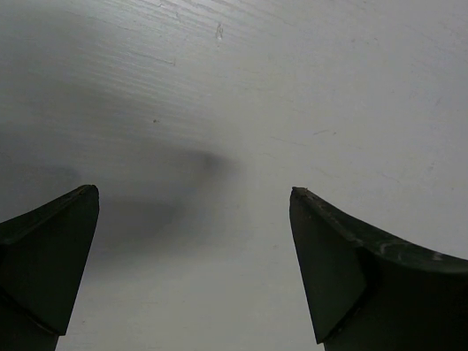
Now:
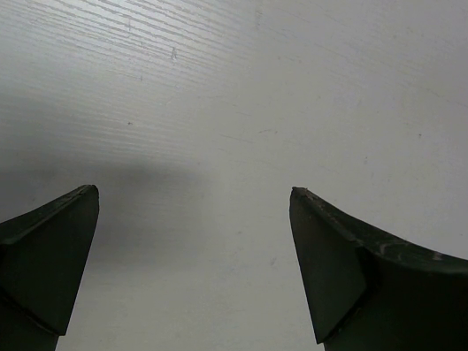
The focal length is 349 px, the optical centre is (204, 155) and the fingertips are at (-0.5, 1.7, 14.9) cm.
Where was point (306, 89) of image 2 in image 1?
[380, 81]
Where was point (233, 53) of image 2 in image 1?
[295, 32]
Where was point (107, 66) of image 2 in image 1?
[130, 45]
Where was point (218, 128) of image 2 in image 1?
[265, 128]
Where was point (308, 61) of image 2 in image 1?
[388, 45]
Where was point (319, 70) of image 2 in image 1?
[400, 57]
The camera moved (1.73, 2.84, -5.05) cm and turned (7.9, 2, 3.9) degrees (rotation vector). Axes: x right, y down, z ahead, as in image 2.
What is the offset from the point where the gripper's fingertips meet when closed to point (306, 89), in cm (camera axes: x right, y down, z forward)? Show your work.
Same point in image 1: (380, 81)
Lens distortion: small
Without the rotation = (380, 81) rotated by (-7.9, -2, -3.9) degrees = (358, 120)
Shift in x = 358 - 306 = 52 px
Pixels from centre = 358 - 204 = 154 px
Depth = (focal length * move right - pixels from centre * move ahead) / shift = (349 * 1.73 - 154 * (-5.05)) / 52 = (603.77 - (-777.7)) / 52 = 1381.47 / 52 = 26.6 cm
Right of the camera = (x - centre x) * depth / focal length = (306 - 204) * 26.6 / 349 = 7.8 cm
Down from the camera = (y - centre y) * depth / focal length = (89 - 155) * 26.6 / 349 = -5.0 cm
Offset = (right, down, depth) - fingertips = (7.8, -5.0, 26.6) - (-0.5, 1.7, 14.9) = (8.3, -6.7, 11.7) cm
Between the fingers? no
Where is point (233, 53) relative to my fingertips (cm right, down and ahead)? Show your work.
Same point in image 1: (295, 32)
Lens distortion: small
Without the rotation = (295, 32) rotated by (-7.9, -2, -3.9) degrees = (272, 79)
Shift in x = 272 - 233 = 39 px
Pixels from centre = 272 - 204 = 68 px
Depth = (focal length * move right - pixels from centre * move ahead) / shift = (349 * 1.73 - 68 * (-5.05)) / 39 = (603.77 - (-343.4)) / 39 = 947.17 / 39 = 24.3 cm
Right of the camera = (x - centre x) * depth / focal length = (233 - 204) * 24.3 / 349 = 2.0 cm
Down from the camera = (y - centre y) * depth / focal length = (53 - 155) * 24.3 / 349 = -7.1 cm
Offset = (right, down, depth) - fingertips = (2.0, -7.1, 24.3) - (-0.5, 1.7, 14.9) = (2.5, -8.8, 9.4) cm
Between the fingers? no
